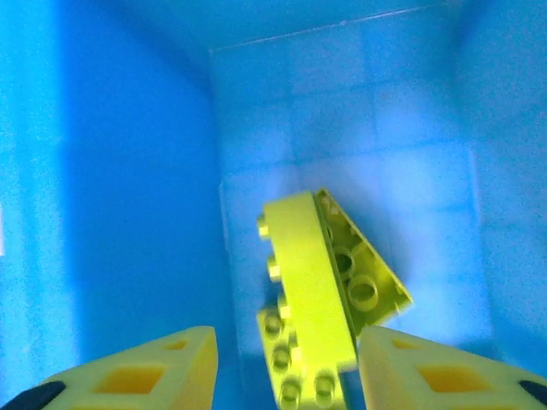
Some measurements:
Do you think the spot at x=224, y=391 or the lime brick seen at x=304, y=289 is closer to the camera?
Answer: The lime brick seen at x=304, y=289
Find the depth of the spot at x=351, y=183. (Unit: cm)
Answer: 18.2 cm
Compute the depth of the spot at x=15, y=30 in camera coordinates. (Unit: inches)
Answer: 3.8 in
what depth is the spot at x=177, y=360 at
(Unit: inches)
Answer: 2.8 in
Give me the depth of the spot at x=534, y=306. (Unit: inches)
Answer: 4.9 in
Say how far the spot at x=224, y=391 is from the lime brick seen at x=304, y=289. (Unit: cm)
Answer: 7.8 cm
